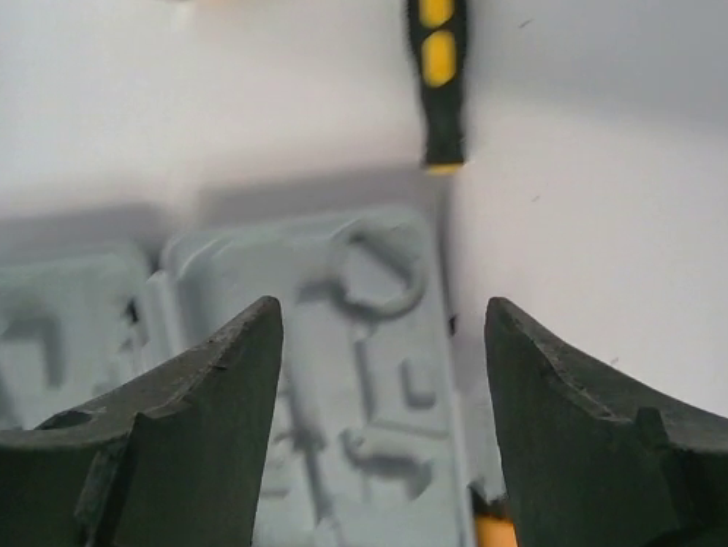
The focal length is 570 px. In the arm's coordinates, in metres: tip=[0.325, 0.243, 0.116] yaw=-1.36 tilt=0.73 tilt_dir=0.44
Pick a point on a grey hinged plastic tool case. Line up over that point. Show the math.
Grey hinged plastic tool case: at (363, 506)
Going straight down, the gripper lands at: (427, 242)
Error right in the picture ≈ -0.029 m
Error up in the picture ≈ -0.130 m
Picture right, in the arm's axes = (cos(yaw), sin(yaw)) = (cos(-1.36), sin(-1.36)) = (0.209, -0.978)
Picture up, in the arm's axes = (-sin(yaw), cos(yaw)) = (0.978, 0.209)
Move = error right * picture right + error up * picture up = -0.029 * (0.209, -0.978) + (-0.130) * (0.978, 0.209) = (-0.133, 0.001) m
Target = tip + move = (0.325, 0.243) + (-0.133, 0.001) = (0.192, 0.244) m
Length of the move = sqrt((-0.133)^2 + 0.001^2) = 0.133 m
Lined up already (within 0.02 m)? 0.133 >= 0.02, so no
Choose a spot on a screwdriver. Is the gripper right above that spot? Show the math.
Screwdriver: at (437, 15)
Going straight down, the gripper lands at: (427, 242)
Error right in the picture ≈ 0.005 m
Error up in the picture ≈ 0.087 m
Picture right, in the arm's axes = (cos(yaw), sin(yaw)) = (cos(-1.36), sin(-1.36)) = (0.209, -0.978)
Picture up, in the arm's axes = (-sin(yaw), cos(yaw)) = (0.978, 0.209)
Move = error right * picture right + error up * picture up = 0.005 * (0.209, -0.978) + 0.087 * (0.978, 0.209) = (0.086, 0.013) m
Target = tip + move = (0.325, 0.243) + (0.086, 0.013) = (0.411, 0.256) m
Length of the move = sqrt(0.086^2 + 0.013^2) = 0.087 m
Lined up (within 0.02 m)? 0.087 >= 0.02, so no
